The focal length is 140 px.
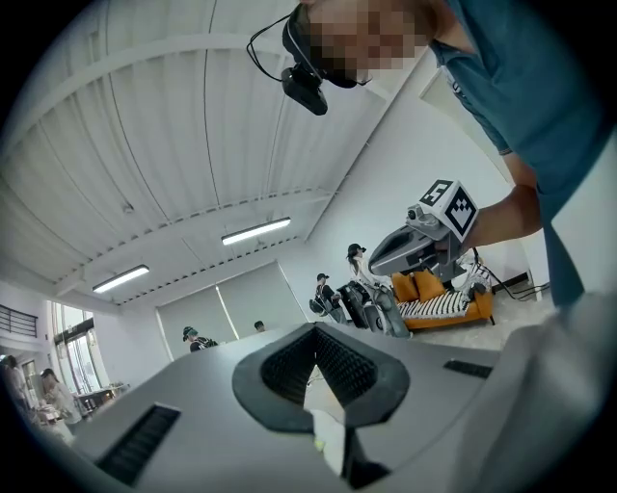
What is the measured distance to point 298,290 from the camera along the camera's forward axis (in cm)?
364.6

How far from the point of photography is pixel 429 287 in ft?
4.90

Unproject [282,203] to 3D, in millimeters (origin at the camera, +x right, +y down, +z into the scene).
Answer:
(-437, -717, 2195)

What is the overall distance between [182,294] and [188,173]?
9.227ft

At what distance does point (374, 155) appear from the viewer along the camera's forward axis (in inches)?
71.65

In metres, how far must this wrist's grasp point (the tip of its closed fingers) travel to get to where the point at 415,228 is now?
0.21

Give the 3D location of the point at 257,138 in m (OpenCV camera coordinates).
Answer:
(-0.538, -1.132, 1.221)

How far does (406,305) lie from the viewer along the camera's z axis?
1.73 metres

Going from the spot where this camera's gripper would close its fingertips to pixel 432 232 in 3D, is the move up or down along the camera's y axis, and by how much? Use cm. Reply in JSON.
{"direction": "up", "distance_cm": 7.7}

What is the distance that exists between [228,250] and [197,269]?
0.87 m

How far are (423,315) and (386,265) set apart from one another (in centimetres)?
174.4

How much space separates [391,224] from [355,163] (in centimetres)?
115.2

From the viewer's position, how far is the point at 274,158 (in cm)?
154.8

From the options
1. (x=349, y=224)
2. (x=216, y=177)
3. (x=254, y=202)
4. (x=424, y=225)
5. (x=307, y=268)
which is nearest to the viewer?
(x=424, y=225)

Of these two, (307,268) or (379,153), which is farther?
(307,268)

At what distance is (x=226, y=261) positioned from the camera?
3146 mm

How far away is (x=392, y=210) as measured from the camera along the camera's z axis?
6.283 feet

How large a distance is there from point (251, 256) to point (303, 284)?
4.951 feet

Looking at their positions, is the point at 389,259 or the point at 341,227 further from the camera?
the point at 341,227

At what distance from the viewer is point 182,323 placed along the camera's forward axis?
2.44 meters

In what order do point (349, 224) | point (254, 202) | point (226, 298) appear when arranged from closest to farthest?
1. point (254, 202)
2. point (349, 224)
3. point (226, 298)

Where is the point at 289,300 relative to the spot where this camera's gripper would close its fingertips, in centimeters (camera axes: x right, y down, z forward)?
(-54.5, 124.8, 343.6)

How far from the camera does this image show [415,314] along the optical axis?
55.53 inches

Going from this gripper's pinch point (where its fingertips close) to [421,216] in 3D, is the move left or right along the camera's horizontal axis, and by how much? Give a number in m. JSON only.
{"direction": "right", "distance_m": 0.169}

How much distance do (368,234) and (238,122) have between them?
2.33 metres

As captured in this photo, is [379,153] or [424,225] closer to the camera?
[424,225]

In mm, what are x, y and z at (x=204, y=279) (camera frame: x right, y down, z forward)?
(-2422, 692, 2874)
